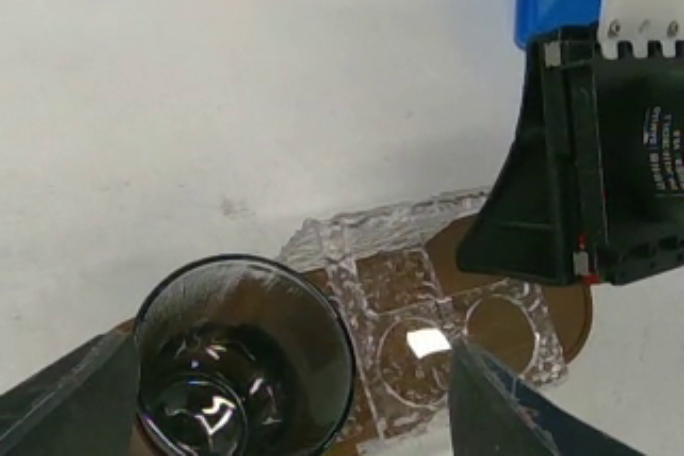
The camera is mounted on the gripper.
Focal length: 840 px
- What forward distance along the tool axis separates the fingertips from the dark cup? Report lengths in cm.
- The axial distance from the jaws to the dark cup is 10.8 centimeters.
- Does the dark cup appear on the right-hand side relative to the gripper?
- no
